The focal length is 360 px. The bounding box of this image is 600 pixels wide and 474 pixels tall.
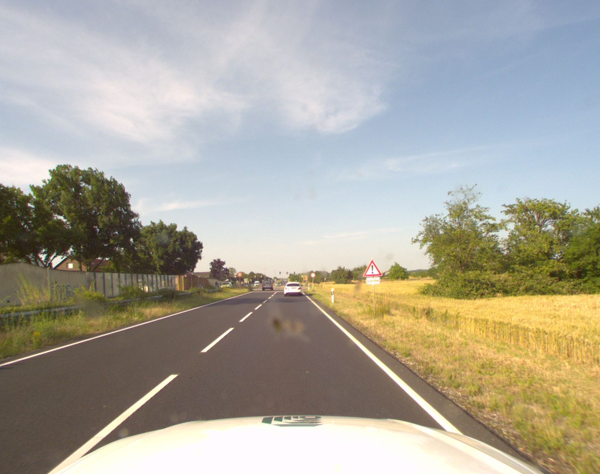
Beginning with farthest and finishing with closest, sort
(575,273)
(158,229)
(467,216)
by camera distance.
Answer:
(158,229) → (575,273) → (467,216)

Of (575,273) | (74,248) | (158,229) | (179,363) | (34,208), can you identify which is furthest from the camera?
(158,229)

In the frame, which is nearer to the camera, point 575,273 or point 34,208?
point 575,273

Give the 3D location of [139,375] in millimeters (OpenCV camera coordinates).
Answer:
(-2674, 2282, 5695)

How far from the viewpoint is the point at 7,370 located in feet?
20.1

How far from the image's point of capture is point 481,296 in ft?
82.8

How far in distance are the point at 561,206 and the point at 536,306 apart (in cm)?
1893

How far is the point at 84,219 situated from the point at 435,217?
40995 millimetres

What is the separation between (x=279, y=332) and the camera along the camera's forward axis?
10.6 metres

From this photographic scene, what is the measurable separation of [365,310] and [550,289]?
15.7 meters

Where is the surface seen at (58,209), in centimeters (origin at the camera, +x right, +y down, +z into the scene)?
(-2869, -308, 4249)

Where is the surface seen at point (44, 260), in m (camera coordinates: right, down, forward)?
(-26.88, 2.50, 36.94)

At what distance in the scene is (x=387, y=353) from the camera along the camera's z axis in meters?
7.31

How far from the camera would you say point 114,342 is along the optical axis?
9.02 metres

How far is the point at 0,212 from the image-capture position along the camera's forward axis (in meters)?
31.7

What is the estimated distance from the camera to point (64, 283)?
3287 centimetres

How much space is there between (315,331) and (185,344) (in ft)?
12.9

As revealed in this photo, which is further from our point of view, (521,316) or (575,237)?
(575,237)

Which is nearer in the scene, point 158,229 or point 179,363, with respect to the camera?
point 179,363

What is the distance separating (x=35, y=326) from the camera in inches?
369

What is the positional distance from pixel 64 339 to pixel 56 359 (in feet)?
10.6

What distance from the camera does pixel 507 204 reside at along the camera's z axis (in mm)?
33758

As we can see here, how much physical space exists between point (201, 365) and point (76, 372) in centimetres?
212
